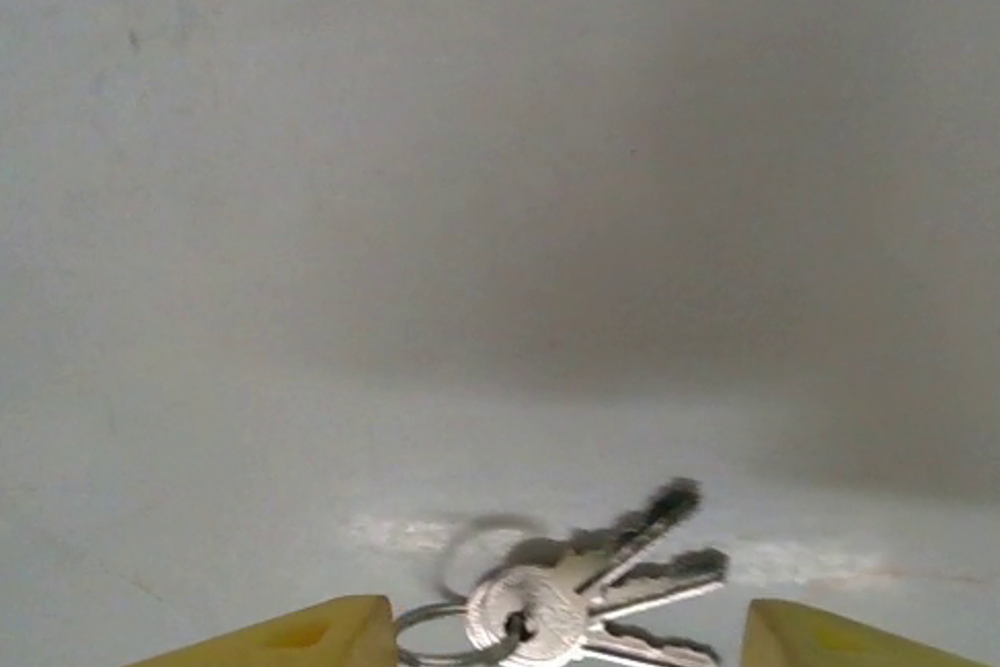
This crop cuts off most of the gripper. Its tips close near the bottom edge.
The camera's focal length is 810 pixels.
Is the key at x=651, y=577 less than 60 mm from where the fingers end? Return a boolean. True
